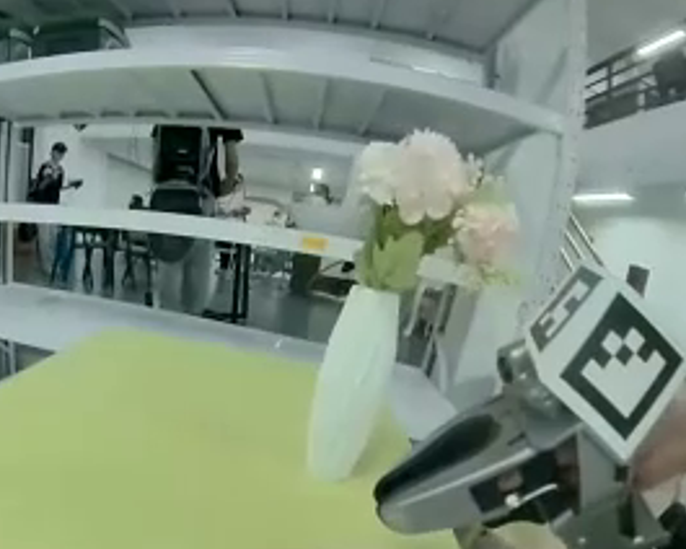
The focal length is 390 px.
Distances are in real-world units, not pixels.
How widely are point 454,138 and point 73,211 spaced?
3.901ft

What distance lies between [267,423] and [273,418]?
0.065 ft

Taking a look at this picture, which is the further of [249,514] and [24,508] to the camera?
[249,514]

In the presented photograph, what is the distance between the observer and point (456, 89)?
0.981 metres

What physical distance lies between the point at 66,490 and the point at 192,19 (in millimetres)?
1769

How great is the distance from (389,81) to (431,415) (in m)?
0.902

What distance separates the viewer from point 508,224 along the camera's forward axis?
13.18 inches

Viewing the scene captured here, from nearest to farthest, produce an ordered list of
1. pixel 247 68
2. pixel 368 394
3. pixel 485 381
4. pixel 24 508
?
1. pixel 24 508
2. pixel 368 394
3. pixel 247 68
4. pixel 485 381

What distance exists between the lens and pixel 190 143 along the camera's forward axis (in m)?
2.105

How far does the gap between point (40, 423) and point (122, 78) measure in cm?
103.7

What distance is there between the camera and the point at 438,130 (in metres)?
1.325

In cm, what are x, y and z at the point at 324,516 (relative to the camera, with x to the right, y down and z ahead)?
(-0.4, 23.4, 34.5)

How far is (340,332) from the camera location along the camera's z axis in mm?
402

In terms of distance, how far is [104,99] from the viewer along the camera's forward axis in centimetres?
119.2

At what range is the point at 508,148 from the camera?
4.645ft

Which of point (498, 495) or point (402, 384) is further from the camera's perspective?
point (402, 384)

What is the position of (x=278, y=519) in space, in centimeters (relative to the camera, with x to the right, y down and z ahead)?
(-4.8, 22.7, 32.0)

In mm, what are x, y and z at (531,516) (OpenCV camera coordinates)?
(144, 155, 249)

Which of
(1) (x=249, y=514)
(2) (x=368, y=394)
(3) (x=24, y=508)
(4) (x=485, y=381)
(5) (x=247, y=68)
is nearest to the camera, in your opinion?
(3) (x=24, y=508)

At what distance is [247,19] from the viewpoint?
1491 millimetres

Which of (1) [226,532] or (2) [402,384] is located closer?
(1) [226,532]

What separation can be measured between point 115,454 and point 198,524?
133 millimetres

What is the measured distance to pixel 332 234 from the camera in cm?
130.5
